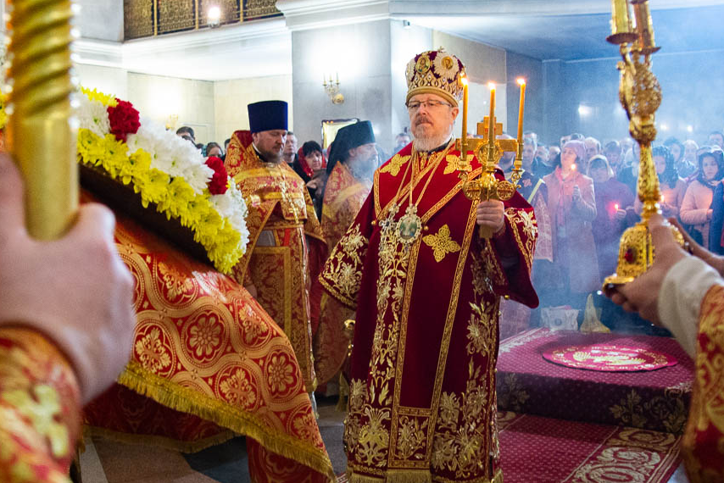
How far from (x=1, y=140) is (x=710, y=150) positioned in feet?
27.0

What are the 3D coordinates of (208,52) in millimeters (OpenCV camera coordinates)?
(-3090, -3807, 15826)

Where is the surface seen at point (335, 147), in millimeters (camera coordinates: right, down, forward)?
(-222, -761, 6471)

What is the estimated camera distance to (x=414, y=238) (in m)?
3.41

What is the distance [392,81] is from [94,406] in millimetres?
11079

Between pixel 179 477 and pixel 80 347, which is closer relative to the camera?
pixel 80 347

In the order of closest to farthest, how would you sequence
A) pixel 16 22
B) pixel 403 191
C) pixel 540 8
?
pixel 16 22
pixel 403 191
pixel 540 8

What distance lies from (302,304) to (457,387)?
2.10 m

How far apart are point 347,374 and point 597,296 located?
3028 millimetres

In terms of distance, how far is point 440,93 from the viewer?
364 centimetres

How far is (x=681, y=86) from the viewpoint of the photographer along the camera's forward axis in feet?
58.3

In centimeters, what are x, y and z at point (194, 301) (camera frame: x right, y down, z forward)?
(-32, 11, 148)

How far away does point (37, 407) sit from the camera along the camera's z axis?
1.77ft

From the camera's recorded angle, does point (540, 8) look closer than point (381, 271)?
No

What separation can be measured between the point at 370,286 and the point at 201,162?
202 centimetres

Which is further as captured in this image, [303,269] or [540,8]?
[540,8]

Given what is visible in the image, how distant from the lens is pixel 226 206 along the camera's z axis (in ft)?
5.36

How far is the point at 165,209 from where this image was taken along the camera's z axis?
4.93ft

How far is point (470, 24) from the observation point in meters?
13.6

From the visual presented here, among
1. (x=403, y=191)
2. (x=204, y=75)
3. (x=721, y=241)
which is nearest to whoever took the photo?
(x=403, y=191)

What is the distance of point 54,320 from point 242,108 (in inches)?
761

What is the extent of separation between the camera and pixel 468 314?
11.0ft

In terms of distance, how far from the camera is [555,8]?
12.8m
